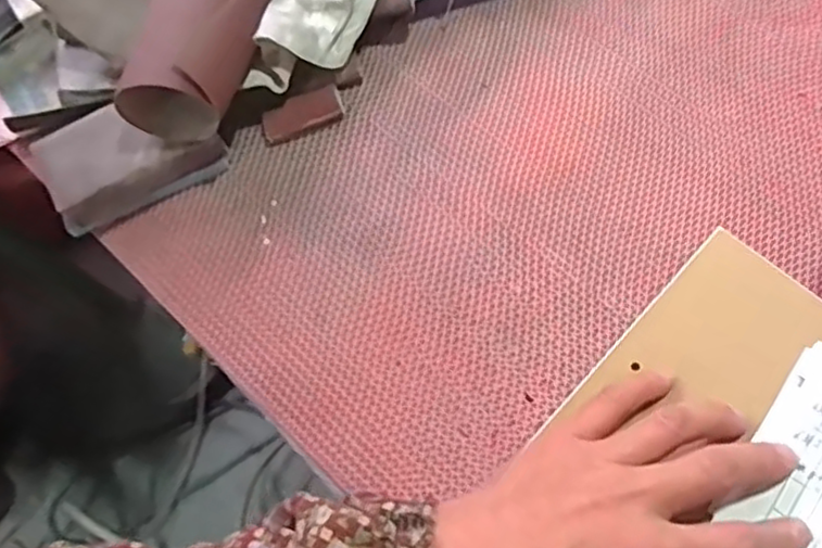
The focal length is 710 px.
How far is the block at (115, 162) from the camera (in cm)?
52.8
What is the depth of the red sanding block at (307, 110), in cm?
56.0
